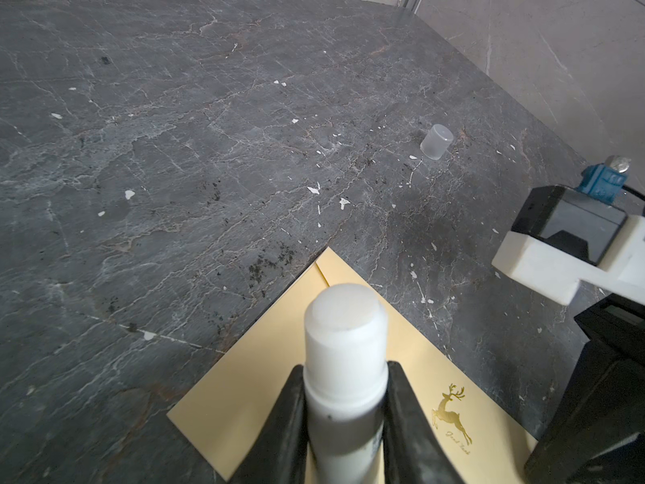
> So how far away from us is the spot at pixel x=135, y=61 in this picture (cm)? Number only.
22.0
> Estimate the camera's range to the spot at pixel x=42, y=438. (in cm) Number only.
10.9
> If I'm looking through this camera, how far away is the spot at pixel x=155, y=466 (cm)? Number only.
11.2
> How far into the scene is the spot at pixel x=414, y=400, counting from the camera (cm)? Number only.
7.4
